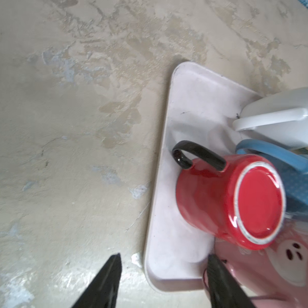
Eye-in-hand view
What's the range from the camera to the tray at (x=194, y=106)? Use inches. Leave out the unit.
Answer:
8.9
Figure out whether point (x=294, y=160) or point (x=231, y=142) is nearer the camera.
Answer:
point (x=294, y=160)
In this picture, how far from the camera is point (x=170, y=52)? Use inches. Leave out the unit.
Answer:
8.7
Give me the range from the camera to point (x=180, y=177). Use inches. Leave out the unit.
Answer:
8.2
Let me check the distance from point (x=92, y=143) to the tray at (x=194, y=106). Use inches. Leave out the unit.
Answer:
5.3
